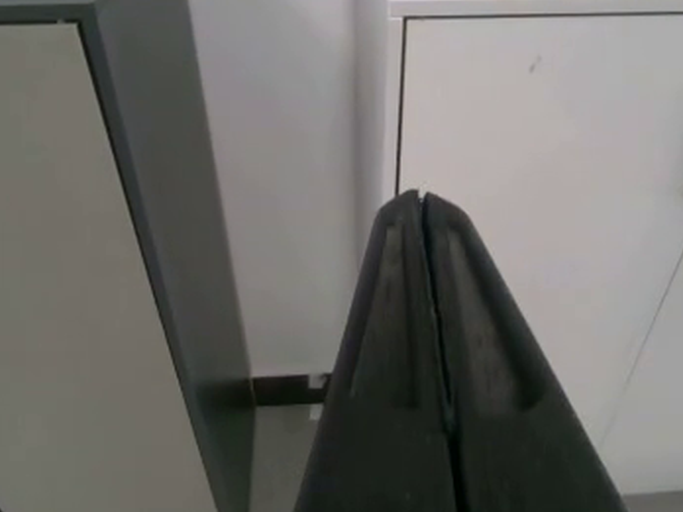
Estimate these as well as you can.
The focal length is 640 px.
sensor-to-surface at (130, 130) distance (centimeters): 47.4
foreground pick, the surface at (670, 201) vs the surface at (568, 303): surface at (670, 201)
distance from camera to the surface at (619, 8) (centimeters): 42.2
the surface at (10, 387) camera depth (centimeters): 61.3
the surface at (613, 106) depth (from camera) (centimeters): 46.2
distance from camera to the surface at (48, 179) (centimeters): 47.1
est. distance the surface at (568, 303) to the surface at (130, 130) (centimeters): 41.8
